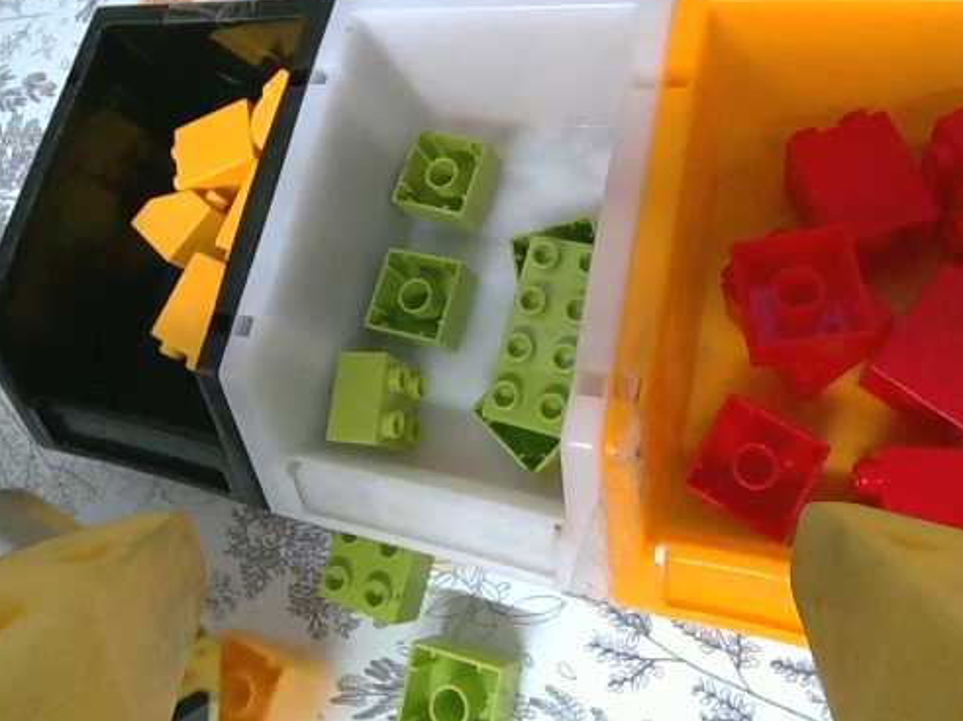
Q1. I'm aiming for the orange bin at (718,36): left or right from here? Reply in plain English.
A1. It's right for the orange bin at (718,36).

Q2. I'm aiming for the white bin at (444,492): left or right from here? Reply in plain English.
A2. It's left for the white bin at (444,492).

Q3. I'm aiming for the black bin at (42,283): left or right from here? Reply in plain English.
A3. It's left for the black bin at (42,283).

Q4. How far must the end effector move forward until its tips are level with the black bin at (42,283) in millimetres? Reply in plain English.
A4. The black bin at (42,283) is 199 mm ahead.

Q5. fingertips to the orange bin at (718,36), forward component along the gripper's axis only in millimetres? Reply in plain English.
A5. Roughly 164 mm ahead of the tips.

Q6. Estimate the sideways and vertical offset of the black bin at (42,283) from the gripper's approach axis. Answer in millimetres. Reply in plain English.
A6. It's 176 mm left and 66 mm down.

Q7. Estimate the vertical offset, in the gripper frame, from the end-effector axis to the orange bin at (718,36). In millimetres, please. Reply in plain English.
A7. 34 mm up relative to the gripper axis.

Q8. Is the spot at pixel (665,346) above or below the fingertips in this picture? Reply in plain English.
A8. The spot at pixel (665,346) appears above the fingertips in the picture.

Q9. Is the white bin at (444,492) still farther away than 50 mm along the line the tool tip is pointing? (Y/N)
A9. Y

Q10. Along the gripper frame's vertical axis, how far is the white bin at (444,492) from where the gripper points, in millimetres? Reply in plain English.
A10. Go 94 mm down.

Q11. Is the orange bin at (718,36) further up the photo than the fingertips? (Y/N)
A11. Y.

